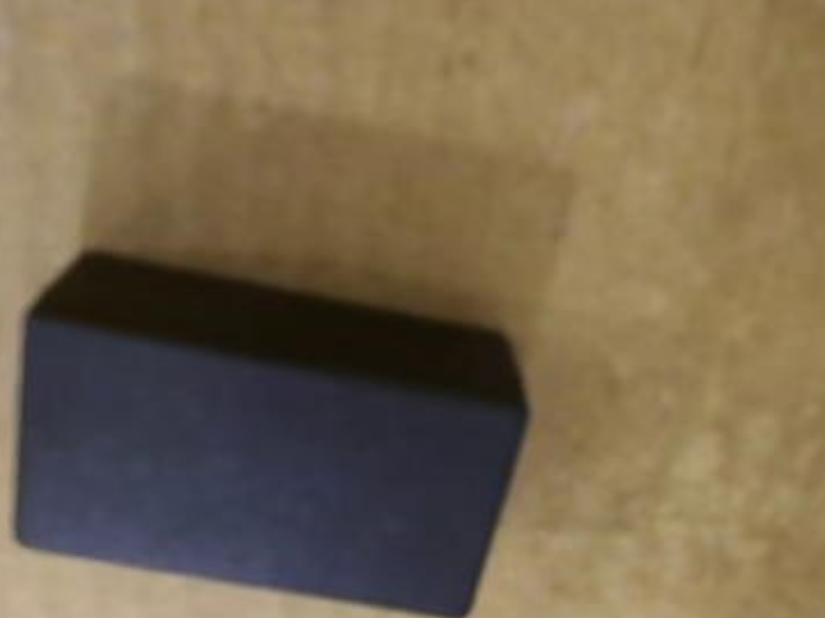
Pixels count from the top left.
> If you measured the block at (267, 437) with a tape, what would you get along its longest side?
3.4 cm.
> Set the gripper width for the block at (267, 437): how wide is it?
2.2 cm.
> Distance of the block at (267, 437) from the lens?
13.4 cm.
